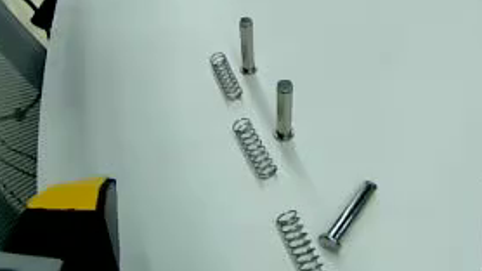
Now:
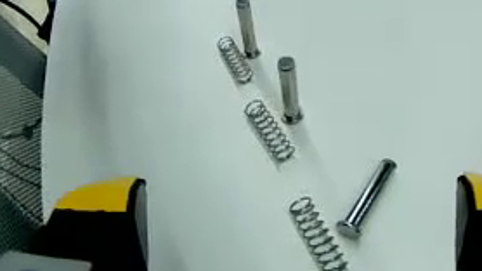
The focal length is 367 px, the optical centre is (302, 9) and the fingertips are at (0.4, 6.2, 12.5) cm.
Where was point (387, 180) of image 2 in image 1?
[368, 200]
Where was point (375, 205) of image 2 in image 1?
[355, 222]
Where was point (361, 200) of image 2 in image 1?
[342, 217]
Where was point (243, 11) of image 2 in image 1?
[246, 30]
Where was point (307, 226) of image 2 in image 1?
[292, 237]
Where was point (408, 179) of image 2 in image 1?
[387, 200]
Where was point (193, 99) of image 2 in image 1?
[184, 110]
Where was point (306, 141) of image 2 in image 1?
[295, 159]
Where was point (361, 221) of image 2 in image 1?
[341, 236]
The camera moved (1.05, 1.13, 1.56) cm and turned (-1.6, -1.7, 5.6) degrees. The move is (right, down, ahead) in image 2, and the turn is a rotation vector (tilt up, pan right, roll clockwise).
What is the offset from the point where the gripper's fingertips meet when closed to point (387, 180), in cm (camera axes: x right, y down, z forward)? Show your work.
In image 1: (368, 200)
Lens distortion: too large to triangulate
Estimated depth ≈ 21.9 cm
Right of the camera ≈ 5.6 cm
Down from the camera ≈ 11.2 cm
Offset = (right, down, depth) − fingertips = (5.6, 11.2, 21.9) − (0.4, 6.2, 12.5) = (5.2, 5.0, 9.4) cm
Would the fingertips close on that exact spot? no
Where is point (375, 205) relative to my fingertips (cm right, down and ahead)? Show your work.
In image 1: (355, 222)
Lens distortion: too large to triangulate
Estimated depth ≈ 20.4 cm
Right of the camera ≈ 4.6 cm
Down from the camera ≈ 12.3 cm
Offset = (right, down, depth) − fingertips = (4.6, 12.3, 20.4) − (0.4, 6.2, 12.5) = (4.2, 6.1, 7.9) cm
Would the fingertips close on that exact spot? no
